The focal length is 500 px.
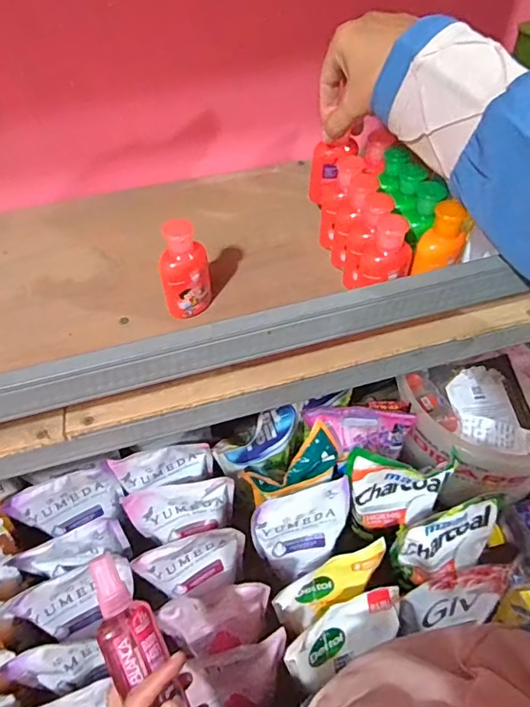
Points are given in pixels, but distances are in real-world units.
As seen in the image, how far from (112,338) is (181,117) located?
0.847 feet

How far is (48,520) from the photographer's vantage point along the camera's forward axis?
0.654 m

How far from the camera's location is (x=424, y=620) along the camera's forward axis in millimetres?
559

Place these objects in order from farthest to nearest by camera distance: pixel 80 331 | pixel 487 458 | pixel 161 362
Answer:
pixel 487 458
pixel 80 331
pixel 161 362

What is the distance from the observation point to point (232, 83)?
51.9cm

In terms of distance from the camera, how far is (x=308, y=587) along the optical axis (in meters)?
0.582

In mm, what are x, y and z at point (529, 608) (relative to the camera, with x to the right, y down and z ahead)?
(297, 286, 574)

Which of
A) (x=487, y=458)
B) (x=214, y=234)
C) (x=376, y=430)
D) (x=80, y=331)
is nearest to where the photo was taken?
(x=80, y=331)

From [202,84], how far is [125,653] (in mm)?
519

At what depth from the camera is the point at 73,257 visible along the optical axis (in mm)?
499

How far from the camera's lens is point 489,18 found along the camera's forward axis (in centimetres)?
54.6

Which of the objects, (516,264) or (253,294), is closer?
(516,264)

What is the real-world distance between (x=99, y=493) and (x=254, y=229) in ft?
1.338

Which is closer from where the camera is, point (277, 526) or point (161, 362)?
point (161, 362)

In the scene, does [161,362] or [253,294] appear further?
[253,294]

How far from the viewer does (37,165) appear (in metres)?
0.529

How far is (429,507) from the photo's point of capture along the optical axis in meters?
0.648

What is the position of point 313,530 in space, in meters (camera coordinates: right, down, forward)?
(0.061, 0.224, 0.640)

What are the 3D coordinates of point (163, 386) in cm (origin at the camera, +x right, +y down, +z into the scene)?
(-8.1, 2.6, 40.0)

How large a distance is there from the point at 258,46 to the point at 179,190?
0.166 m

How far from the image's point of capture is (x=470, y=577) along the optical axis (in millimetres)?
549

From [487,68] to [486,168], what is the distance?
0.197 ft

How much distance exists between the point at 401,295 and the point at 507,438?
0.453 meters
